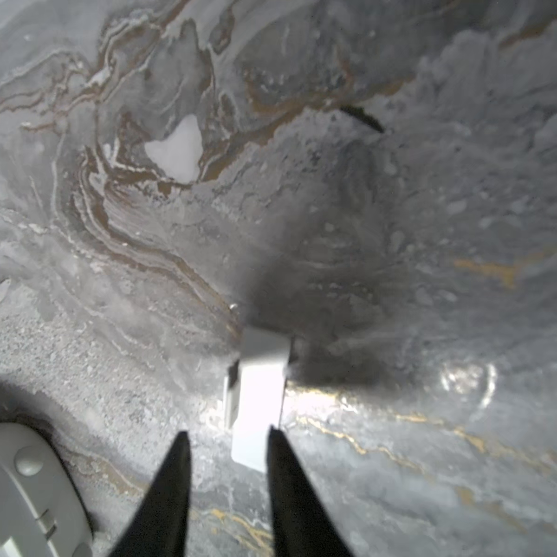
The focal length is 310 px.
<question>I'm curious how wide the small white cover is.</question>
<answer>0.023 metres.</answer>
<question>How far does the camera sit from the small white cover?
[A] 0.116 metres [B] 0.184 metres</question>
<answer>[A] 0.116 metres</answer>
